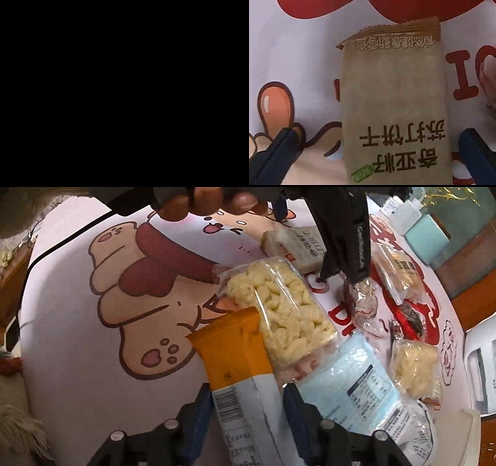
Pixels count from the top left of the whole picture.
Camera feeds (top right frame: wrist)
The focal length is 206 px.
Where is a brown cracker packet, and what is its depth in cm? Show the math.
Location: (397, 131)
Edge pixels: (342, 131), (448, 123)
Span in pixels = √((448 - 342)² + (131 - 123)²) = 106 px
True span ≈ 5.6 cm
Distance = focal length × true span / span in pixels = 206 × 5.6 / 106 = 10.9 cm
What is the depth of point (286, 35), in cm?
12.8
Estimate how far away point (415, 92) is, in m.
0.106
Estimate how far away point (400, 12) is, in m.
0.130
